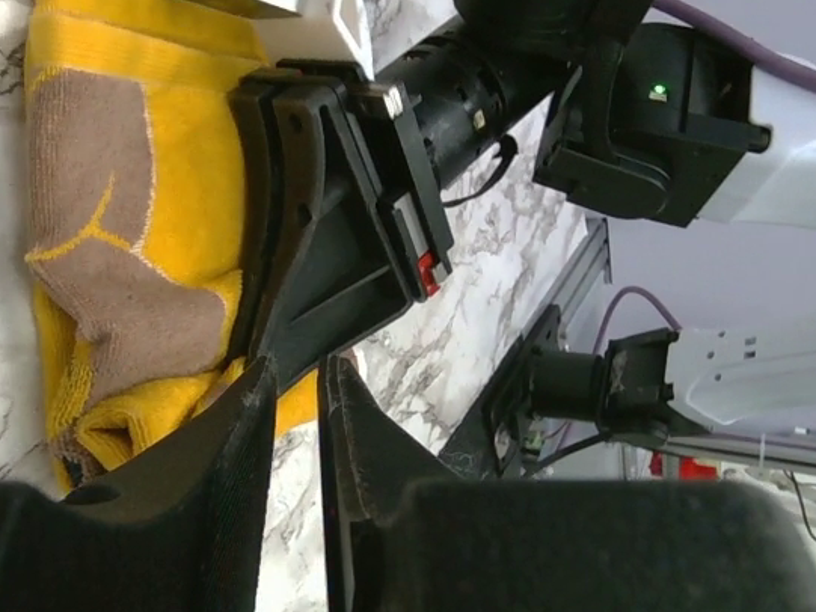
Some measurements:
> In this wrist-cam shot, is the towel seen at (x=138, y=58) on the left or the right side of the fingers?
Left.
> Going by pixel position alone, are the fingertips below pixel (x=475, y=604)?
No.
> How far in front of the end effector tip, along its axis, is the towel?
Roughly 11.4 centimetres.
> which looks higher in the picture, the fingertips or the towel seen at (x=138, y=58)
The towel seen at (x=138, y=58).
